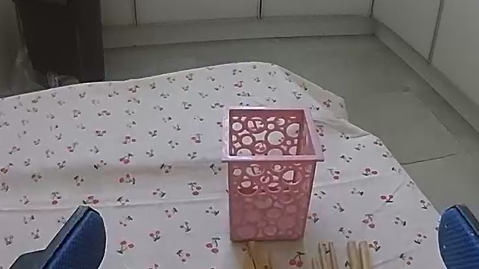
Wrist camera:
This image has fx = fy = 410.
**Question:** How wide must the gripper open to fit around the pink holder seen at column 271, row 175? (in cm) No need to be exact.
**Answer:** My estimate is 7 centimetres.

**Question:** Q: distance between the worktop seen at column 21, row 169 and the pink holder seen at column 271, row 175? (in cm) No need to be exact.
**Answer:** Around 30 centimetres.

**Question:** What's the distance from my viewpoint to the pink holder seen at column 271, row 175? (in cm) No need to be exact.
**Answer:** 32 centimetres or so.

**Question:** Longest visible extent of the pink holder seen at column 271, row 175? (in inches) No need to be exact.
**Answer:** 5 inches, roughly.

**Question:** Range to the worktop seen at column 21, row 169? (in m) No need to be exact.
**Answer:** The camera is 0.41 metres from the worktop seen at column 21, row 169.

